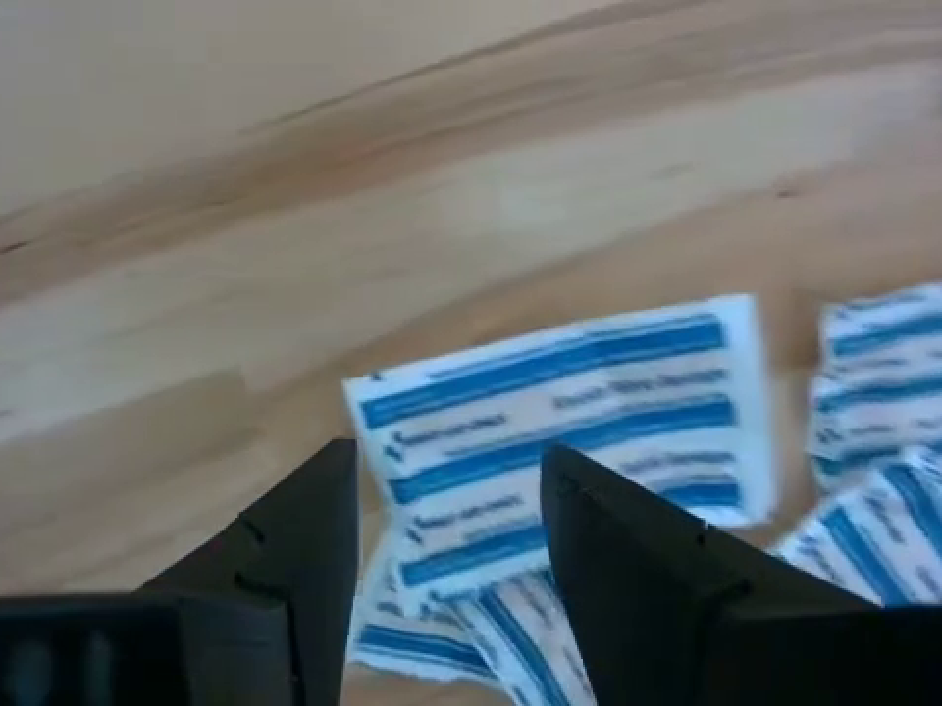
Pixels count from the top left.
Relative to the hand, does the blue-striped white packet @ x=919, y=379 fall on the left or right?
Right!
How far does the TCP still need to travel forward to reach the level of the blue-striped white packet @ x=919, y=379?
Roughly 1.5 in.
